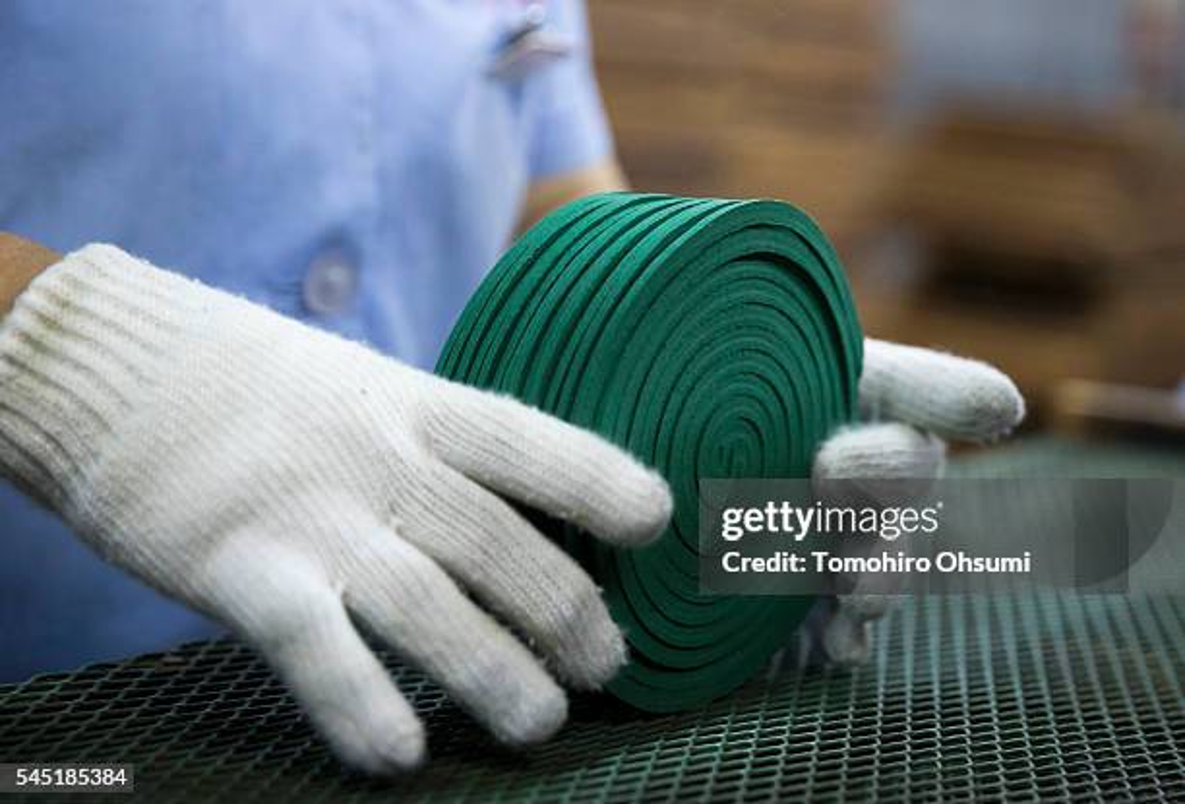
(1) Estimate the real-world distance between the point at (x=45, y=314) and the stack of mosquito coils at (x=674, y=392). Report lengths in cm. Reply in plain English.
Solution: The distance is about 14.7 centimetres.
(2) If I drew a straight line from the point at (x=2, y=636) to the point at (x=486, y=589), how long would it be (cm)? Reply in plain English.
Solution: It's about 19.7 centimetres.
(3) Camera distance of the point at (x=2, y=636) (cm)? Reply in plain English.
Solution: Estimated at 62.1 centimetres.
